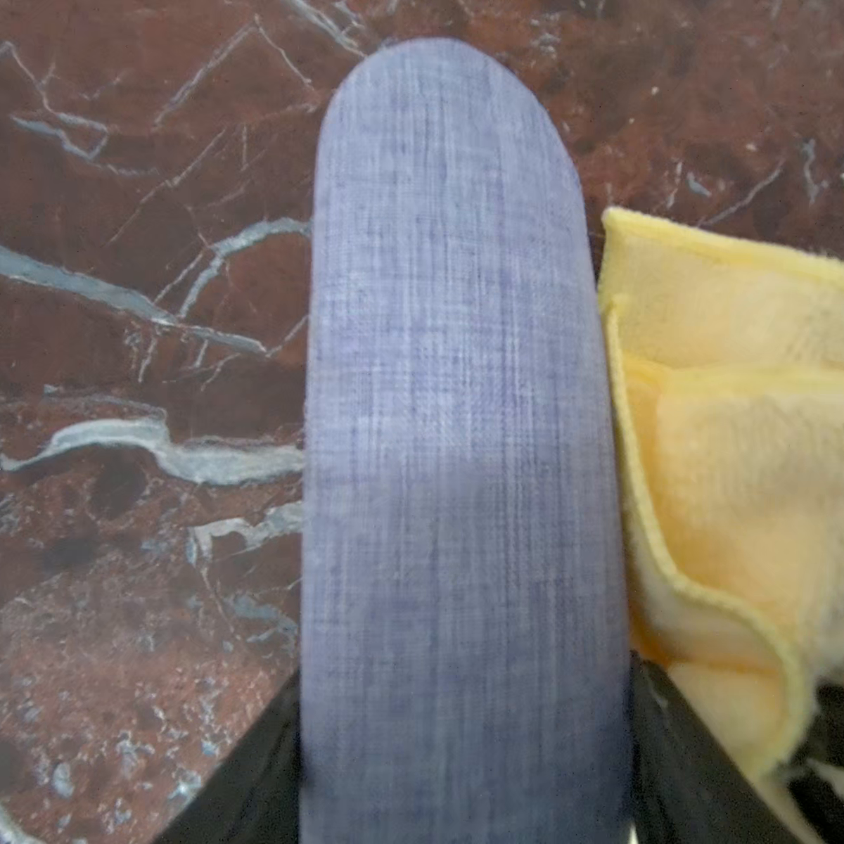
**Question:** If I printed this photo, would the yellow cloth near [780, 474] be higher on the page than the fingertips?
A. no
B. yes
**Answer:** B

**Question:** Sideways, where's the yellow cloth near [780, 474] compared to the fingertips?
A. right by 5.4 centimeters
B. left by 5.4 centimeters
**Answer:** A

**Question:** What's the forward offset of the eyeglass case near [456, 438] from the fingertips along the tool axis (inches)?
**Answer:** 0.2 inches

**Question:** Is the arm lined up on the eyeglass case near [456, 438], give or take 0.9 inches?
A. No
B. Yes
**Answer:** A

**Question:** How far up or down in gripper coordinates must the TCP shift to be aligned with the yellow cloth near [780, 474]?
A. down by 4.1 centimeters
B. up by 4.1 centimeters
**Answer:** B

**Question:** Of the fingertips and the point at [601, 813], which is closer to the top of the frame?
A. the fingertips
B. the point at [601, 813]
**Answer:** A

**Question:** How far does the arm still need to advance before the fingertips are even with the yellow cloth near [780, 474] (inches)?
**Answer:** 0.4 inches

